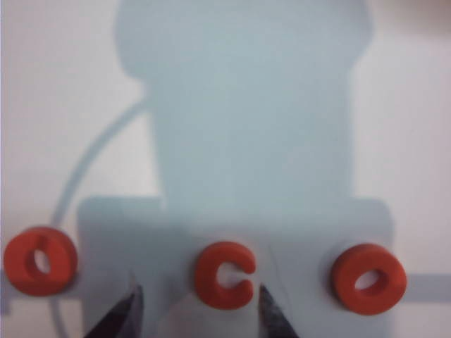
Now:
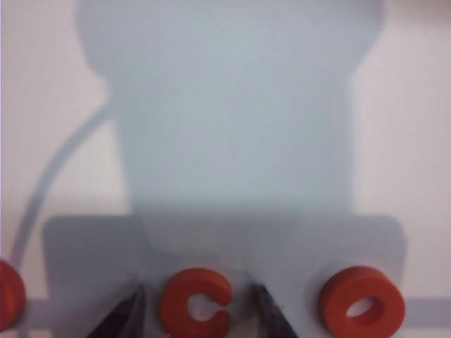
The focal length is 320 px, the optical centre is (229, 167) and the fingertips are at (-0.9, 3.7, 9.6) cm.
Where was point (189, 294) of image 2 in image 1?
[218, 264]
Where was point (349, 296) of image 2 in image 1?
[357, 269]
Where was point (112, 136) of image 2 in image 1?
[146, 126]
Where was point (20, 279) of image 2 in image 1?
[72, 244]
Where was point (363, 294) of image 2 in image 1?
[369, 268]
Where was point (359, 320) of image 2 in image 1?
[367, 290]
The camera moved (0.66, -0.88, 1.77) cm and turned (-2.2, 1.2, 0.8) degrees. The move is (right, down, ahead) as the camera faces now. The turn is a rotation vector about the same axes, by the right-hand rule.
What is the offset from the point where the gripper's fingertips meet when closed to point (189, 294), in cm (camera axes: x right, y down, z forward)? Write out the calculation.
Same point in image 1: (218, 264)
Lens distortion: small
Corrected for the turn = (218, 264) rotated by (2.2, -1.2, -0.8) degrees = (213, 251)
Shift in y = 251 - 294 = -43 px
Pixels from centre = 251 - 167 = 84 px
Depth = (focal length * move down - pixels from centre * move ahead) / shift = (320 * (-0.88) - 84 * 1.77) / (-43) = (-281.6 - 148.68) / (-43) = -430.28 / (-43) = 10.0 cm
Right of the camera = (x - centre x) * depth / focal length = (189 - 229) * 10.0 / 320 = -1.2 cm
Down from the camera = (y - centre y) * depth / focal length = (294 - 167) * 10.0 / 320 = 4.0 cm
From the fingertips = (right, down, depth) - fingertips = (-1.2, 4.0, 10.0) - (-0.9, 3.7, 9.6) = (-0.3, 0.3, 0.4) cm
Between the fingers? yes
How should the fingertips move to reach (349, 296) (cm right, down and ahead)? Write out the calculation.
Same point in image 1: (357, 269)
Lens distortion: small
Corrected for the turn = (357, 269) rotated by (2.2, -1.2, -0.8) degrees = (349, 253)
Shift in y = 253 - 296 = -43 px
Pixels from centre = 253 - 167 = 86 px
Depth = (focal length * move down - pixels from centre * move ahead) / shift = (320 * (-0.88) - 86 * 1.77) / (-43) = (-281.6 - 152.22) / (-43) = -433.82 / (-43) = 10.1 cm
Right of the camera = (x - centre x) * depth / focal length = (349 - 229) * 10.1 / 320 = 3.8 cm
Down from the camera = (y - centre y) * depth / focal length = (296 - 167) * 10.1 / 320 = 4.1 cm
From the fingertips = (right, down, depth) - fingertips = (3.8, 4.1, 10.1) - (-0.9, 3.7, 9.6) = (4.7, 0.4, 0.5) cm
Between the fingers? maybe
